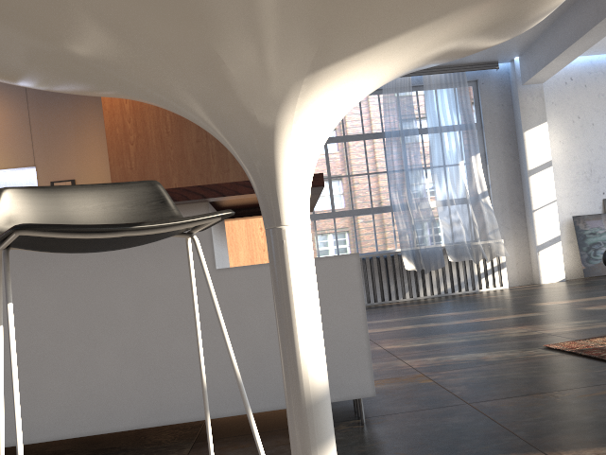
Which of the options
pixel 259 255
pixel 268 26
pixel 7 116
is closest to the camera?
pixel 268 26

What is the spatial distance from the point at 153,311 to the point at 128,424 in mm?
422

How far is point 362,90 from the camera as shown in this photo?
94 cm

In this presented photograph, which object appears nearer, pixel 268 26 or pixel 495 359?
pixel 268 26

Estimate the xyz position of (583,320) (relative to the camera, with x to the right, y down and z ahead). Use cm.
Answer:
(221, 73, 639)

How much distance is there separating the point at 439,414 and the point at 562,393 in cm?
53

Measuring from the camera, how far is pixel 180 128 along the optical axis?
531 centimetres

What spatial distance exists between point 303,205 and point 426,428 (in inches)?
85.2

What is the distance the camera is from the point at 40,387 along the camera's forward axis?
10.2 feet

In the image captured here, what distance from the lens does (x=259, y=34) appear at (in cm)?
81

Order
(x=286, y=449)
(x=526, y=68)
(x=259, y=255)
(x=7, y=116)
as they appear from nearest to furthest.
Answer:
(x=286, y=449)
(x=259, y=255)
(x=7, y=116)
(x=526, y=68)

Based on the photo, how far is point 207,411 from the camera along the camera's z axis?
5.81ft

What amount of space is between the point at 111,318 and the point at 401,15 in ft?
8.23

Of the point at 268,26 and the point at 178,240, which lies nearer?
the point at 268,26

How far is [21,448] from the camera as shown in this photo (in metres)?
1.37

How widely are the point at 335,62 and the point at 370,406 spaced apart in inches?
114

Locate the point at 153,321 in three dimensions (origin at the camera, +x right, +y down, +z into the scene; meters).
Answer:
(-0.55, 0.35, 3.15)

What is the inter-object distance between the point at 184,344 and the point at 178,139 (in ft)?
7.84

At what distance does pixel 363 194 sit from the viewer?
48.1 feet

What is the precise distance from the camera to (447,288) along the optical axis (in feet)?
46.8

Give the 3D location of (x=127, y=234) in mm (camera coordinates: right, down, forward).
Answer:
(-288, 12, 1421)

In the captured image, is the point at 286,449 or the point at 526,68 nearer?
the point at 286,449

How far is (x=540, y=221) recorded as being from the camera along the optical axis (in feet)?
47.1
